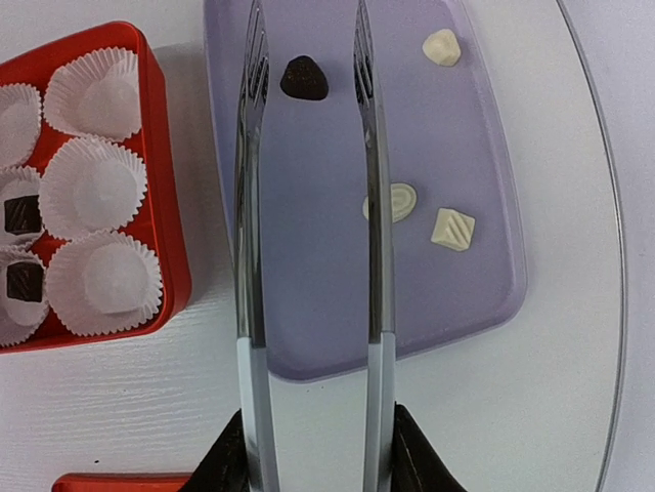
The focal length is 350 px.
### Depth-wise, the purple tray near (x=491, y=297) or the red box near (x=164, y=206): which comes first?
the red box

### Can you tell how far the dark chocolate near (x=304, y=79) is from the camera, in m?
0.217 metres

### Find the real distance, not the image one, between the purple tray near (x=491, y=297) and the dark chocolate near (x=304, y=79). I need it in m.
0.217 metres

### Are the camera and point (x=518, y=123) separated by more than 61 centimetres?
no

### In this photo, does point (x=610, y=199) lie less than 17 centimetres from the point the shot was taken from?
no

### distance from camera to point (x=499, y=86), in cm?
26.5 centimetres

